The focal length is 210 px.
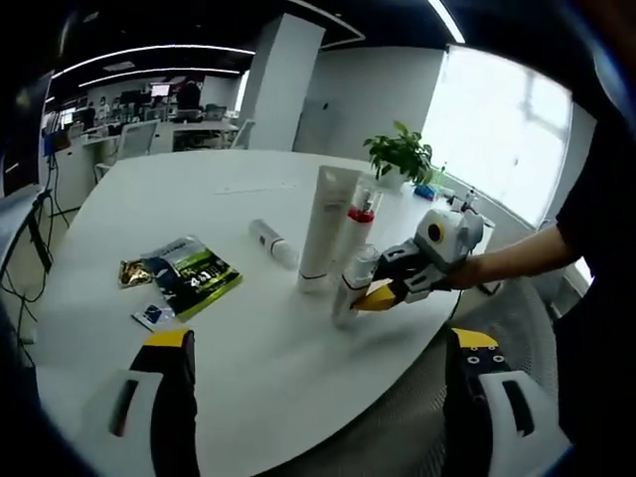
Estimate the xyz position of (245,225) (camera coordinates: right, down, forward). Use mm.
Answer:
(-162, -27, 427)

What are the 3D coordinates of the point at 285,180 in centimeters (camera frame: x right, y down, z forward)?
(-13.1, -20.8, 73.1)

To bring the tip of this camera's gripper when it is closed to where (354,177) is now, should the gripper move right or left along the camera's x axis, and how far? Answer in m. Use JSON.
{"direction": "right", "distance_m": 0.041}

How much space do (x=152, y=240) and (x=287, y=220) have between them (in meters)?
0.307

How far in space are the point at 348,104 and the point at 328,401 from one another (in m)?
3.574

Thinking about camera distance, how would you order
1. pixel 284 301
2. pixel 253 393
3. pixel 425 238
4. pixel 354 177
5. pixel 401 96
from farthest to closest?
pixel 401 96 → pixel 284 301 → pixel 425 238 → pixel 354 177 → pixel 253 393

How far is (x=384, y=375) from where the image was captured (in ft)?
0.705

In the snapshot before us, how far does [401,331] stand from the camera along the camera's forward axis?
0.283 meters

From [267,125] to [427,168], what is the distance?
2.486m

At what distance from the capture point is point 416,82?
2.005m

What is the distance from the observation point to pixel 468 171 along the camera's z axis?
6.133ft

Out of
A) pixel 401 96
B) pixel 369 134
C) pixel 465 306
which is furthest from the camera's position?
pixel 369 134

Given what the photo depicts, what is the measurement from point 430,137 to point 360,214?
2.536 metres

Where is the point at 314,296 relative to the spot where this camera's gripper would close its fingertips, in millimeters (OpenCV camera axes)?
(-9, 38, 184)

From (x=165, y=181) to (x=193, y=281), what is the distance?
47.2 centimetres

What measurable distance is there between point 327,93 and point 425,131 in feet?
6.482

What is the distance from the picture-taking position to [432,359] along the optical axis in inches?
9.68

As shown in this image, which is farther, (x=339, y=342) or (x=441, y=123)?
(x=441, y=123)

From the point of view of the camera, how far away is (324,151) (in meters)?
3.422

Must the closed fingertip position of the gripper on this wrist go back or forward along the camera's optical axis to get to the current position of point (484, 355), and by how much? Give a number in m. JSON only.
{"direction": "back", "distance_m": 0.061}

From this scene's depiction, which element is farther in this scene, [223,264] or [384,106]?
[384,106]

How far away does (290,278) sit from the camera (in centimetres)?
32.9

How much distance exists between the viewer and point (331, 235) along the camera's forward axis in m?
0.264

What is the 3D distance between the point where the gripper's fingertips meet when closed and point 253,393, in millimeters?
136

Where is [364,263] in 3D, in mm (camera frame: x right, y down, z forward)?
(44, 27, 215)

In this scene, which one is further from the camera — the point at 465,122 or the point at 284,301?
the point at 465,122

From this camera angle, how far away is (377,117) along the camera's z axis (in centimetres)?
258.1
